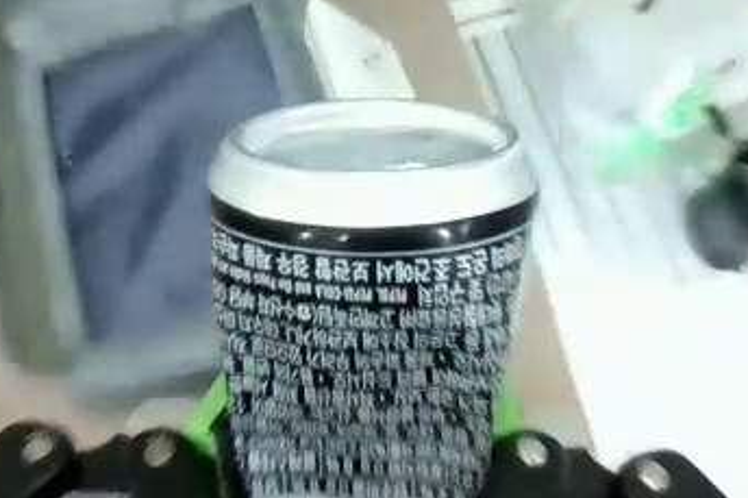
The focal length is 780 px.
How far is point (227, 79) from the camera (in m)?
0.493
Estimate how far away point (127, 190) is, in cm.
47.2
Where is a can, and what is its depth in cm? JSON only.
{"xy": [370, 218], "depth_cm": 9.0}
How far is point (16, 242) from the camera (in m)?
0.431
